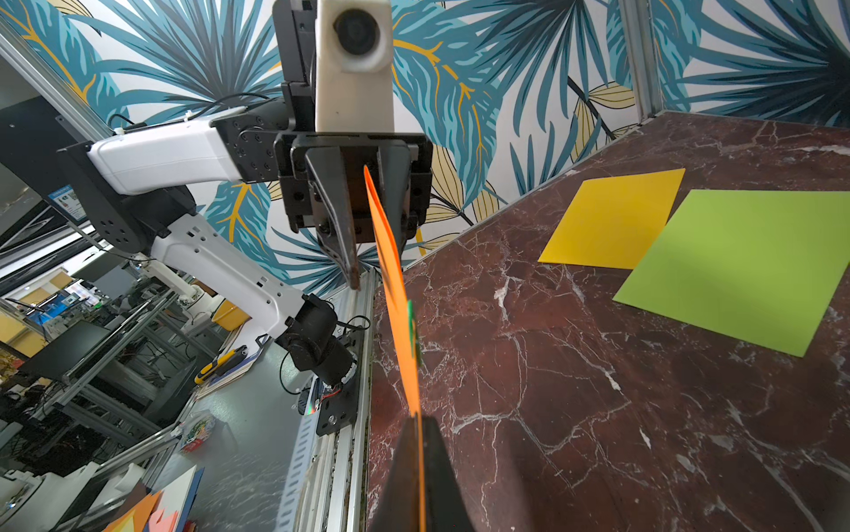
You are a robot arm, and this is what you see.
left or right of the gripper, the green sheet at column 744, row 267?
Right

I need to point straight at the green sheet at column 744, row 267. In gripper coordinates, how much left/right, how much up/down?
Right by 34.5 cm, then down by 5.8 cm

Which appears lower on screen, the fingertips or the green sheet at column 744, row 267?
The fingertips

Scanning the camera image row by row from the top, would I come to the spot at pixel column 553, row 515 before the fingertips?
No

